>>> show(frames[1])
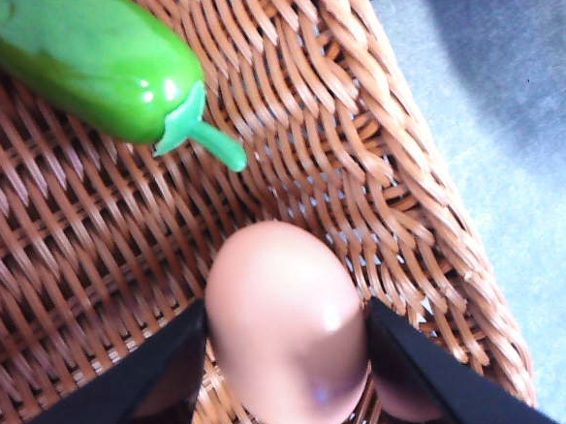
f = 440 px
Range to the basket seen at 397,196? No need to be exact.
12 cm
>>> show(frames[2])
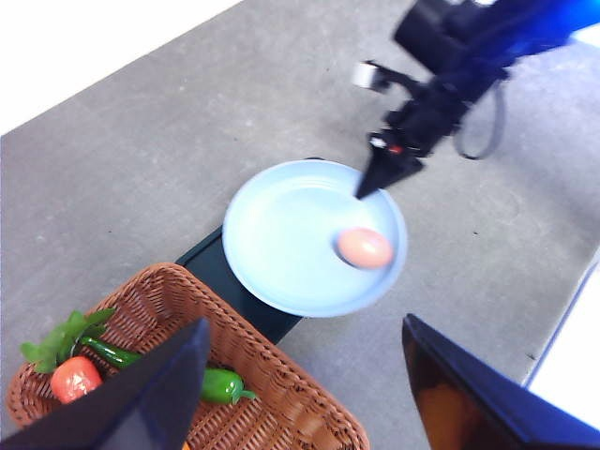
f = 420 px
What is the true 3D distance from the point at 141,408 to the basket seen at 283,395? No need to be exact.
35 cm
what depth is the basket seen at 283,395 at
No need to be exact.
41 cm
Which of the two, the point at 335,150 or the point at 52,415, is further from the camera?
the point at 335,150
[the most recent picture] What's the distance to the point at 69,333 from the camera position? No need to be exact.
40 cm
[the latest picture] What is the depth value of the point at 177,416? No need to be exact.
10 cm
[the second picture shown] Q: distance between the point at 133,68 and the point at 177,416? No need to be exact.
82 cm
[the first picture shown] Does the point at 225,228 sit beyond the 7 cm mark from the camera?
yes
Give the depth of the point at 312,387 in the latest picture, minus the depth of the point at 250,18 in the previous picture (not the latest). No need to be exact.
27 cm
